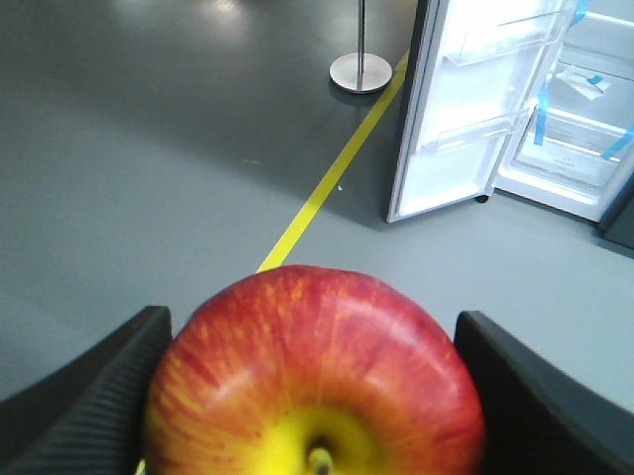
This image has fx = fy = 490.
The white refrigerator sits 135 centimetres from the camera.
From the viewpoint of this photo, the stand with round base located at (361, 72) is 212 centimetres away.
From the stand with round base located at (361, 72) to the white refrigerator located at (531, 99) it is 91 centimetres.
